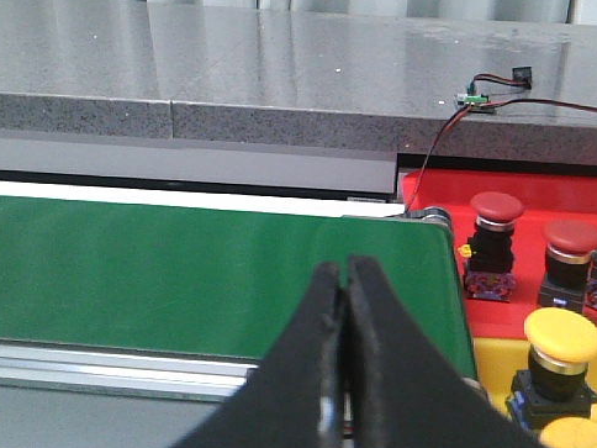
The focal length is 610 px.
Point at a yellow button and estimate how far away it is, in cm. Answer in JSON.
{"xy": [564, 335], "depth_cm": 30.4}
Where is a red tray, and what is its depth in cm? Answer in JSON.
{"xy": [550, 198], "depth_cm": 59.4}
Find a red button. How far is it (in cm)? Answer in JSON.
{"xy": [498, 207], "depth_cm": 43.7}
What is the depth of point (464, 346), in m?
0.31
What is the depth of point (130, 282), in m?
0.35
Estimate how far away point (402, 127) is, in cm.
57.6
